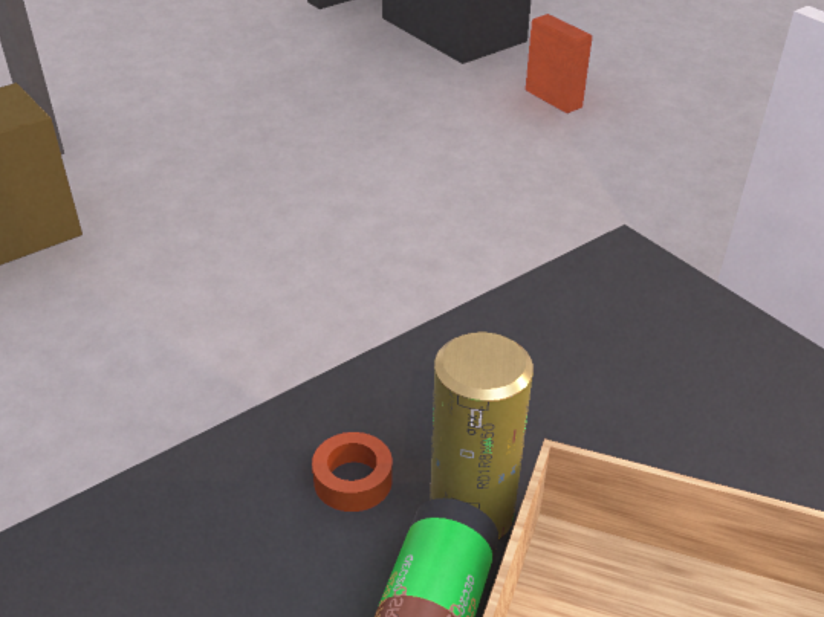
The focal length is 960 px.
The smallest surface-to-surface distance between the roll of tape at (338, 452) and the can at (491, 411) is 29 millimeters.
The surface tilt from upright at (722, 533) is 0°.
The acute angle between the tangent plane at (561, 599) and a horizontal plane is 0°.
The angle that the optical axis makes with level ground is 40°.
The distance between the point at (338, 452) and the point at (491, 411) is 155 millimeters.
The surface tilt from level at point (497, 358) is 0°.
